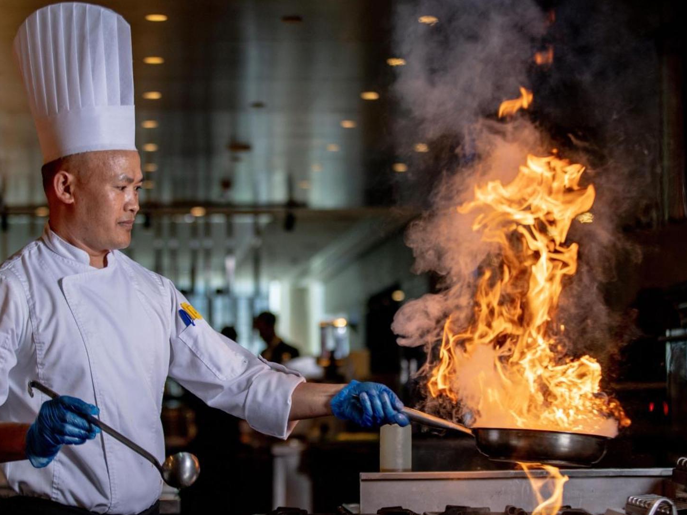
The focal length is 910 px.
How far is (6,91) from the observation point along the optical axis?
7.73m

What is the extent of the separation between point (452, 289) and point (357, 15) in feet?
9.96

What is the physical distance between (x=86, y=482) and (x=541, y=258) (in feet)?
6.21

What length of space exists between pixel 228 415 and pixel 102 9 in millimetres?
4407

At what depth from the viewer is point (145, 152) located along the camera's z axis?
32.7 ft

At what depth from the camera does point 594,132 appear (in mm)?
4973

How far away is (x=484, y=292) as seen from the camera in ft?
11.4

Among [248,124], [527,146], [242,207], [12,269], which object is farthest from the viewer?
[242,207]

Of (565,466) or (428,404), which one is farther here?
(428,404)

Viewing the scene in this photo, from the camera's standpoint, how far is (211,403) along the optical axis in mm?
2327

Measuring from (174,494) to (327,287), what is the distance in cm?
1914

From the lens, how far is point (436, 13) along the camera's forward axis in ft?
18.1

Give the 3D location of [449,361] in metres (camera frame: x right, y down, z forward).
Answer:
(0.37, 0.36, 3.17)

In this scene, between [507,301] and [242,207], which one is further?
[242,207]

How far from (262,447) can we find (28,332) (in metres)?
4.98

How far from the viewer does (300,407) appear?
7.30ft

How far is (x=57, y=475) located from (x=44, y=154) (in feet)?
2.57

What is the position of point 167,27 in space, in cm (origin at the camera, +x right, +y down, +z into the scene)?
(-121, -158, 626)

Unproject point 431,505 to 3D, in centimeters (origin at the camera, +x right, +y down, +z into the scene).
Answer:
(27, 77, 286)

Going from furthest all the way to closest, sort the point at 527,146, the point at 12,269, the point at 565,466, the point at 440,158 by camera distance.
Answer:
the point at 440,158, the point at 527,146, the point at 565,466, the point at 12,269

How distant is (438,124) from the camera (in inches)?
185

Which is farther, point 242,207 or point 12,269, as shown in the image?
point 242,207

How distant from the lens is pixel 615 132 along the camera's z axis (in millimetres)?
4945
